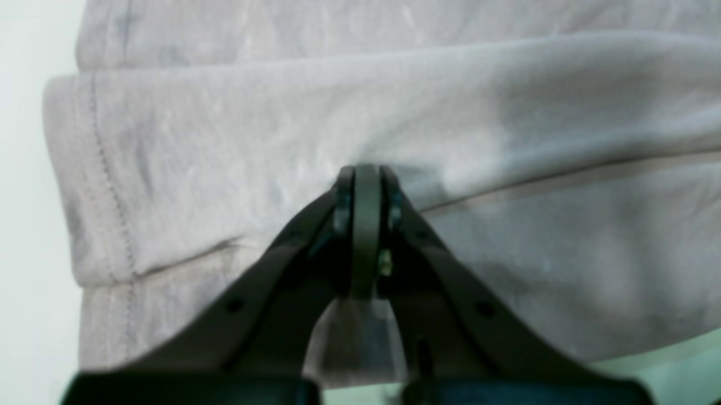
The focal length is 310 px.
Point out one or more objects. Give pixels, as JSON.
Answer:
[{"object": "T-shirt", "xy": [394, 112]}]

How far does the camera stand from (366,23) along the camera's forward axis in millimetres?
146

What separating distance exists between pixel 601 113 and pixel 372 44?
113 mm

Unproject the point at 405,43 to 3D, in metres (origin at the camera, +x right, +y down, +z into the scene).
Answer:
(0.019, -0.078, 0.147)

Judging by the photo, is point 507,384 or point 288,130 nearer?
point 507,384

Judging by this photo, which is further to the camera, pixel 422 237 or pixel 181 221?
pixel 181 221

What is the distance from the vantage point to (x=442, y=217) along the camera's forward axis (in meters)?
0.143

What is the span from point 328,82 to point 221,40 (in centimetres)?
5.9

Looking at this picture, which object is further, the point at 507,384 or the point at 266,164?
the point at 266,164

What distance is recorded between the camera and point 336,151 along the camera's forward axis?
13.6cm

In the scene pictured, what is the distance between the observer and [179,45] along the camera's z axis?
14.2cm

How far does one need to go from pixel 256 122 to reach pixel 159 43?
0.207 ft

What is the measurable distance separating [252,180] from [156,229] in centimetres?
4.5

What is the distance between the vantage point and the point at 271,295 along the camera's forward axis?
6.7cm

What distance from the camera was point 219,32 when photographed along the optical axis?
0.469 feet

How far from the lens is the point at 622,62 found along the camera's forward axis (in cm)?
14.2

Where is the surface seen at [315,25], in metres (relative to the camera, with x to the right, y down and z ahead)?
(-0.024, -0.086, 0.145)

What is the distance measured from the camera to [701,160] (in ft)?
0.500
